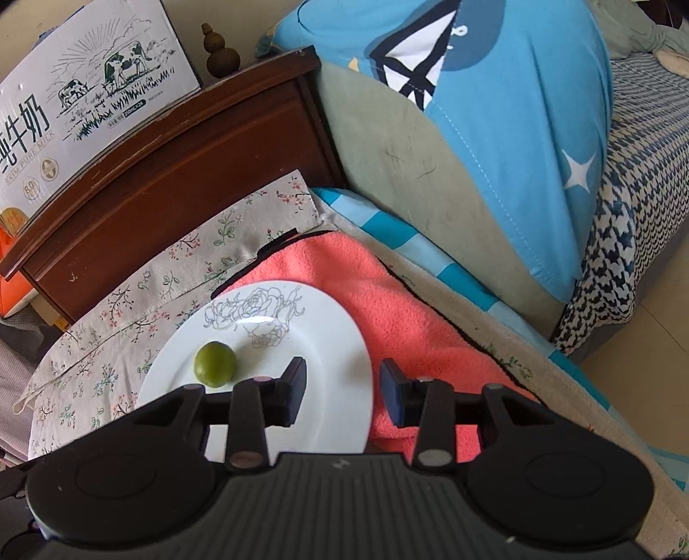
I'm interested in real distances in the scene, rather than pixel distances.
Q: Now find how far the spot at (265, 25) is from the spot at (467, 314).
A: The distance separating the spot at (467, 314) and the spot at (265, 25) is roughly 69.7 cm.
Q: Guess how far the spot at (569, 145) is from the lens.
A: From the lens, the spot at (569, 145) is about 11.0 cm away.
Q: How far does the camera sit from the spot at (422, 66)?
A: The camera is separated from the spot at (422, 66) by 15.0 cm.
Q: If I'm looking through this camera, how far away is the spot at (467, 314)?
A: The camera sees the spot at (467, 314) at a depth of 21.0 cm.
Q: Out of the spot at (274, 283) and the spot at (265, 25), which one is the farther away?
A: Measured from the camera, the farther of the spot at (274, 283) and the spot at (265, 25) is the spot at (265, 25).
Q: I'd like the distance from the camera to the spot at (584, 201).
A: The distance from the camera to the spot at (584, 201) comes out to 12.9 cm.
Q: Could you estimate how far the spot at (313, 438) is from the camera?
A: In camera coordinates, the spot at (313, 438) has a depth of 16.1 cm.
